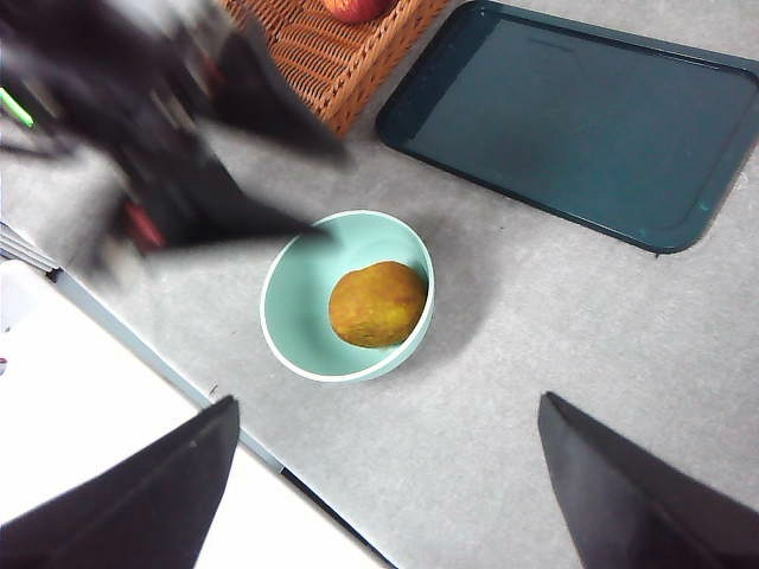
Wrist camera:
Would a 500 mm advance of the TCP along its approach vector fall short of the black tray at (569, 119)? (Y/N)

N

how much left or right till im lined up with the black tray
Use a full sentence.

The left/right gap between the gripper fingers and the black tray measures 137 mm to the right.

Operator question: is the bowl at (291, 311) on the right of the gripper? (Y/N)

N

Along the gripper's pointing direction, would the bowl lie beyond a 300 mm advance? (Y/N)

N

What's the forward offset of the kiwi from the fingertips along the tool axis? Use a full sentence.

Projected onto the approach axis, the distance from the fingertips to the kiwi comes to 211 mm.

lateral offset of the kiwi from the gripper fingers? Use a full sentence.

Taken left-right from the claw, the kiwi is located 8 mm to the left.

Give the vertical distance between the gripper's pointing direction and the black tray in the hand-mounted camera view. Use a full sentence.

In the end effector frame, the vertical misalignment between the approach axis and the black tray is 41 mm up.

